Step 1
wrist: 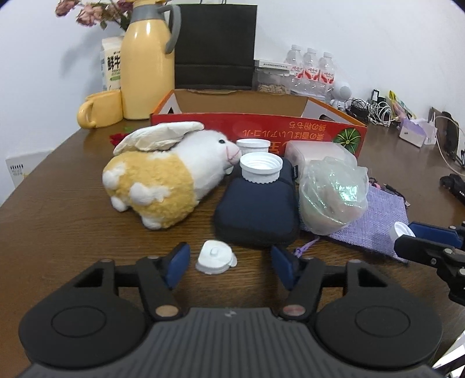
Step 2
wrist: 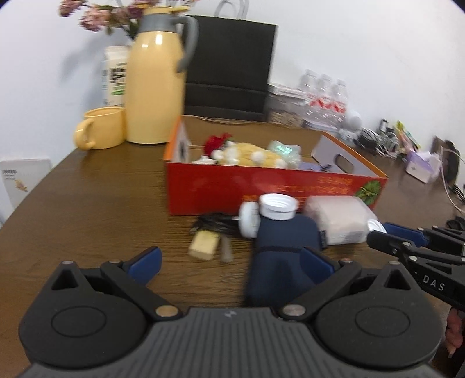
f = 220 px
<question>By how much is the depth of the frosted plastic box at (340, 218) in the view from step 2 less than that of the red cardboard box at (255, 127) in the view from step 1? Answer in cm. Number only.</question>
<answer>4.3</answer>
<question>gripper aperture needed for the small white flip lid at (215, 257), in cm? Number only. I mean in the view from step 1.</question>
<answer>2.8</answer>
